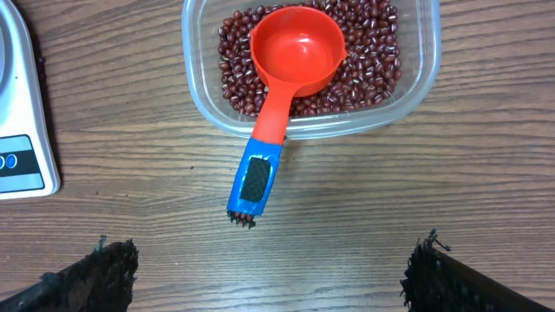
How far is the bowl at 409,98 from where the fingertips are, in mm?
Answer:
approx 132 mm
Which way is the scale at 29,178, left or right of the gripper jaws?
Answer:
Left!
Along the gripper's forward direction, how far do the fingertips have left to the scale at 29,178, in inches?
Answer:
6.6 in in the pointing direction.
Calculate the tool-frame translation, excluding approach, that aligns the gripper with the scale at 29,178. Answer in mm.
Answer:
You'd move 243 mm left and 64 mm down.
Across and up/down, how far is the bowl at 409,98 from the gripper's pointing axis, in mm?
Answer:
You'd move 81 mm right and 31 mm up.
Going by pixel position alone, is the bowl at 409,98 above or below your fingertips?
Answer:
In the camera image, the bowl at 409,98 is above the fingertips.
